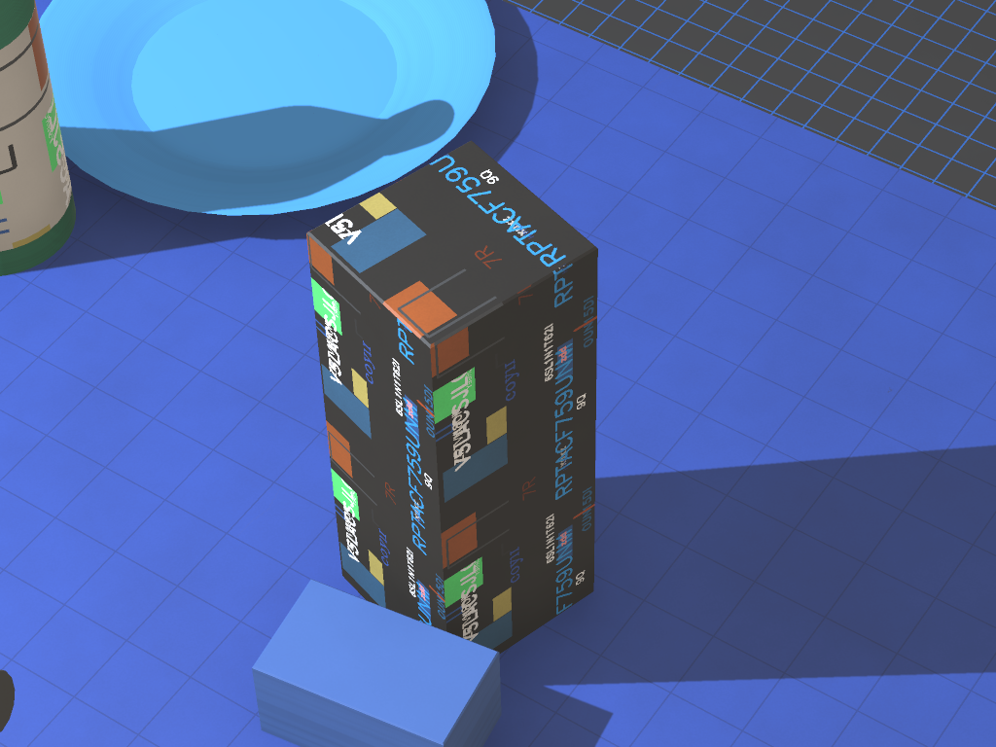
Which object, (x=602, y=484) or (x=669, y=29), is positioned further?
(x=669, y=29)

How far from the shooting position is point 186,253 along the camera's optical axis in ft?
3.800

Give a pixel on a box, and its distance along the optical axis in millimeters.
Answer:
(460,398), 888 millimeters

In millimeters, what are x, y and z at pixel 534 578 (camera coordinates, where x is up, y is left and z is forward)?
(-77, -14, 993)

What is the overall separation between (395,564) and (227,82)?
33.0cm

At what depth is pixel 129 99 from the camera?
1.218m

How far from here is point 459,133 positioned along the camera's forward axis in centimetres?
120.5

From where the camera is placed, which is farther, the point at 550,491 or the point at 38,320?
the point at 38,320

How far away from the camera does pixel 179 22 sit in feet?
4.116

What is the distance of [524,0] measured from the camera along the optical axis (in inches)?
86.41

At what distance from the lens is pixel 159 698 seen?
39.42 inches

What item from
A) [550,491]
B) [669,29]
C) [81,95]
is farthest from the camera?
[669,29]

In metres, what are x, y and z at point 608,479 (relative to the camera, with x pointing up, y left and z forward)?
(-0.043, -0.045, 1.068)

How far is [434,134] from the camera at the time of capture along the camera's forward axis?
1.181 meters

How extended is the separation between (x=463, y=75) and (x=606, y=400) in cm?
19.5

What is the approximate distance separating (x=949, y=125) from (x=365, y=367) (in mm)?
1254

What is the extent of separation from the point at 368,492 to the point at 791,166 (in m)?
0.313

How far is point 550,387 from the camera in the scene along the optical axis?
0.920 meters
